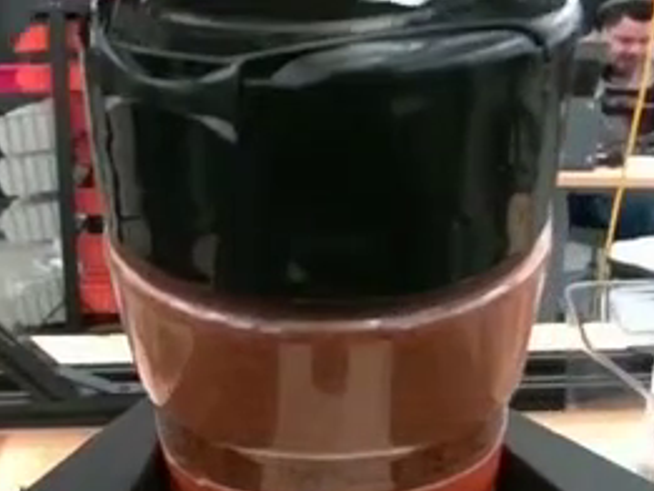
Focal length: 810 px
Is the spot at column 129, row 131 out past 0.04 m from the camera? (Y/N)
Y
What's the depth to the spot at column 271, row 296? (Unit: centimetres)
roughly 6.6 cm
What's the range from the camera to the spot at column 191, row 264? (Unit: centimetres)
roughly 6.6 cm
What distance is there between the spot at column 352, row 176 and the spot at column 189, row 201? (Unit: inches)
roughly 0.5 in
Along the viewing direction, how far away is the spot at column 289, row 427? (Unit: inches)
roughly 2.8 in
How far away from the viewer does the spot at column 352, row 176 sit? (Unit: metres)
roughly 0.061 m
